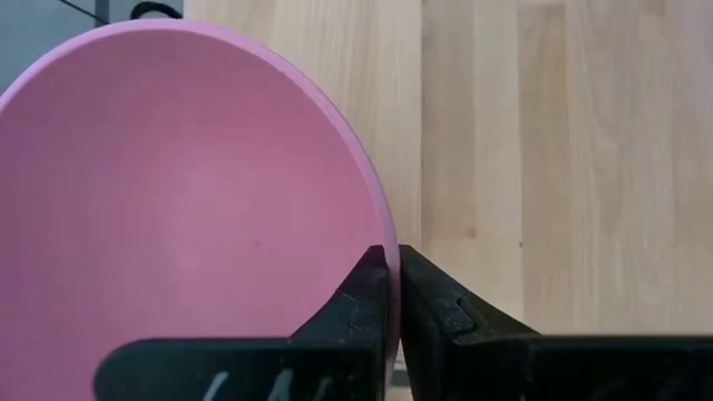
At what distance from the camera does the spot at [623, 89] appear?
about 36.4cm
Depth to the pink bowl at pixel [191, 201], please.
about 15.1cm
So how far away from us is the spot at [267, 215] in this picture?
about 14.6cm
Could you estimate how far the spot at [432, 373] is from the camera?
about 7.0cm
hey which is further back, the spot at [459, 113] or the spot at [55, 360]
the spot at [459, 113]
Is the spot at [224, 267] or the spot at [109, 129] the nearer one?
the spot at [109, 129]
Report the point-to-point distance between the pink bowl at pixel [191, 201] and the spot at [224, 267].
about 3.2cm
